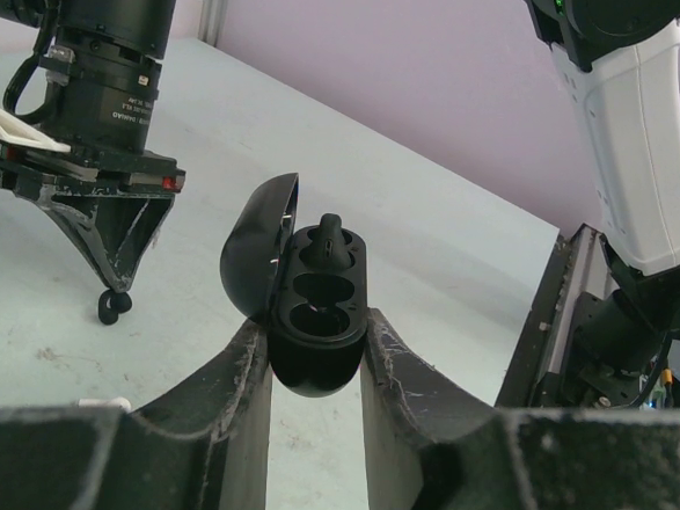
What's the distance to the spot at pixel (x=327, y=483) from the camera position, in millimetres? 306 mm
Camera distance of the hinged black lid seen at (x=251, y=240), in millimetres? 120 mm
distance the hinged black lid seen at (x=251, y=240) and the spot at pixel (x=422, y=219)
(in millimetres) 513 mm
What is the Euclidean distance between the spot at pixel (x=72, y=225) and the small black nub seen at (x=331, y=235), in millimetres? 222 mm
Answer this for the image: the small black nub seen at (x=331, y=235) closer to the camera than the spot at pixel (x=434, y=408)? no
